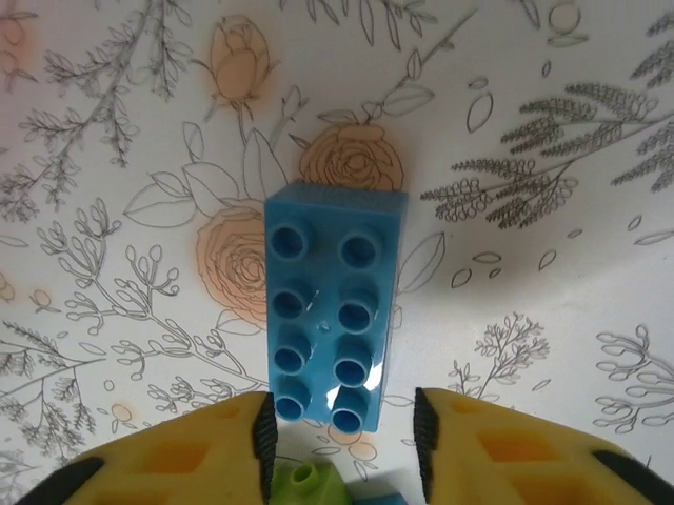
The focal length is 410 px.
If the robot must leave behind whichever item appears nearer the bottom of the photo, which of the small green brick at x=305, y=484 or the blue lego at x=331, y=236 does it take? the blue lego
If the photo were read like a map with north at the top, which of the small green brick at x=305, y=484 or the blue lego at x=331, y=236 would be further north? the blue lego
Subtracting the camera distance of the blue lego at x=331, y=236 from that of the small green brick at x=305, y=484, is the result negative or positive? positive
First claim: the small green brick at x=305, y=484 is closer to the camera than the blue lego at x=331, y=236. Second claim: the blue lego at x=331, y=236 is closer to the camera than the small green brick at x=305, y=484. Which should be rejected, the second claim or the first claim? the first claim
